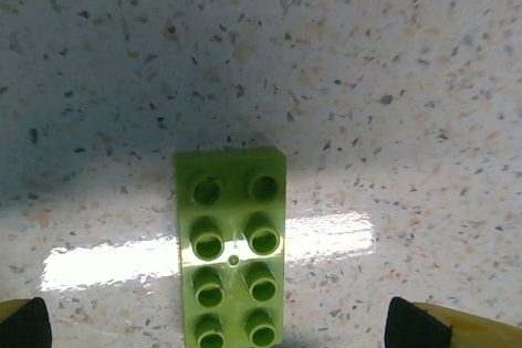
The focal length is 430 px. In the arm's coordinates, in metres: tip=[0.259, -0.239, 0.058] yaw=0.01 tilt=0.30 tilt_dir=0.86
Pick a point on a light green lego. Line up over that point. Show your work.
Light green lego: at (231, 249)
Going straight down, the gripper lands at: (196, 258)
Offset right in the image ≈ 0.010 m
Offset up in the image ≈ 0.001 m
Image right, in the arm's axes = (cos(yaw), sin(yaw)) = (cos(0.01), sin(0.01)) = (1.000, 0.010)
Image up, in the arm's axes = (-sin(yaw), cos(yaw)) = (-0.010, 1.000)
Move = offset right * image right + offset up * image up = 0.010 * (1.000, 0.010) + 0.001 * (-0.010, 1.000) = (0.010, 0.001) m
Target = tip + move = (0.259, -0.239) + (0.010, 0.001) = (0.269, -0.238) m
Distance to move = sqrt(0.010^2 + 0.001^2) = 0.010 m
Lined up before the move (within 0.02 m)? 0.010 < 0.02, so yes
